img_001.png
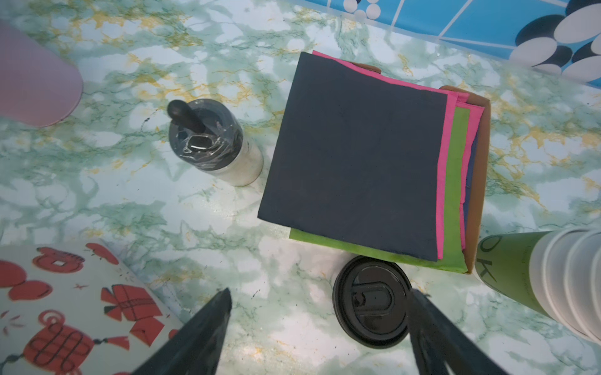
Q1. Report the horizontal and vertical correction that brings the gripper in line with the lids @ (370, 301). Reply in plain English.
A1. 5.8 centimeters right and 11.9 centimeters down to line up with the lids @ (370, 301).

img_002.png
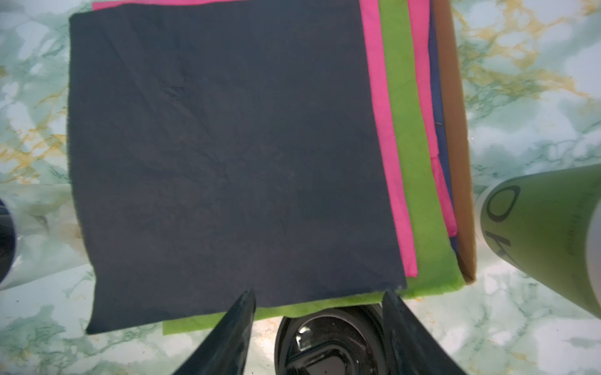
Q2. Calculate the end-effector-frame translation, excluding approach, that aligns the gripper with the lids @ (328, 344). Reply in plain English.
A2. 0.8 centimeters right and 6.6 centimeters down.

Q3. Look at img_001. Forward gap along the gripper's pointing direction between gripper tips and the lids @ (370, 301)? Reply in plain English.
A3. Estimated 8.2 centimeters.

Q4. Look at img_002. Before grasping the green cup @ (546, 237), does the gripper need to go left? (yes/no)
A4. no

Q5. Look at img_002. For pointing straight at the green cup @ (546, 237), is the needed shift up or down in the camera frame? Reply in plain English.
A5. Go up to aim at the green cup @ (546, 237).

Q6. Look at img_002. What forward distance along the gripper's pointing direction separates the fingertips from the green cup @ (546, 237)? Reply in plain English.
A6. 2.3 centimeters or so.

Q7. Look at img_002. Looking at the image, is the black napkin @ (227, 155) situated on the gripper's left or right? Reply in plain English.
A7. Left, that's it.

